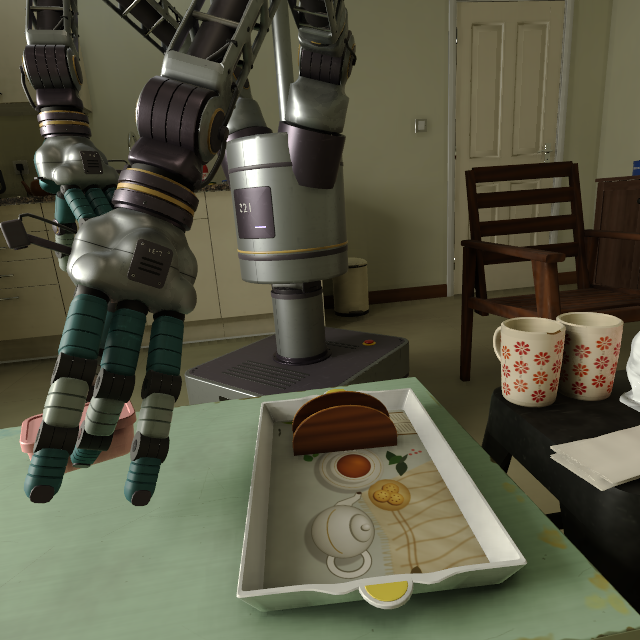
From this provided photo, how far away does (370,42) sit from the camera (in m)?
2.884

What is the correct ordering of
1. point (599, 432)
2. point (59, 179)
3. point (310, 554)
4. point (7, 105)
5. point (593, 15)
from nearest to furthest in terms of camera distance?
1. point (310, 554)
2. point (599, 432)
3. point (59, 179)
4. point (7, 105)
5. point (593, 15)

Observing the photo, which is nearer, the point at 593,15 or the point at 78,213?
the point at 78,213

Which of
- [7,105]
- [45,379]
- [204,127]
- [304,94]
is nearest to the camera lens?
[204,127]

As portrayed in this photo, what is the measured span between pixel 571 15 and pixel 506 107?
2.344 ft

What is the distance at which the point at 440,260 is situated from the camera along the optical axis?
3.332 metres

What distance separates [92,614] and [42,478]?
13.6 cm

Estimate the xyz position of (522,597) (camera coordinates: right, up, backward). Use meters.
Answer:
(0.165, -0.227, -0.357)

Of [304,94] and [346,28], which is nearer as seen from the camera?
[346,28]

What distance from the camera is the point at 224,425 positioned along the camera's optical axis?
26.59 inches

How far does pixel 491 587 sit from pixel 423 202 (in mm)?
3095

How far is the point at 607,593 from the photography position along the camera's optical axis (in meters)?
0.356

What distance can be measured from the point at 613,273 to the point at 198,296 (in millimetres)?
2589

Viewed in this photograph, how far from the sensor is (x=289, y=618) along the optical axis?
35.4 cm

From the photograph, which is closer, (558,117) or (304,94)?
(304,94)

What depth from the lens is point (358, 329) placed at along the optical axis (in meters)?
2.715

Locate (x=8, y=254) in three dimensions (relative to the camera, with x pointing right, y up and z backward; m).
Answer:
(-1.679, 0.353, -2.358)

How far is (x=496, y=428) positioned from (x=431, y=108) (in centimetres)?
296.8

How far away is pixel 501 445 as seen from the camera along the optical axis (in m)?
0.608

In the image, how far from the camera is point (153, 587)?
15.44 inches

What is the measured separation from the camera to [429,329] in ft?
8.573

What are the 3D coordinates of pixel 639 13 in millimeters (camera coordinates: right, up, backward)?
(2083, 1998, -2851)

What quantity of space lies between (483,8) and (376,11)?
2.428 ft
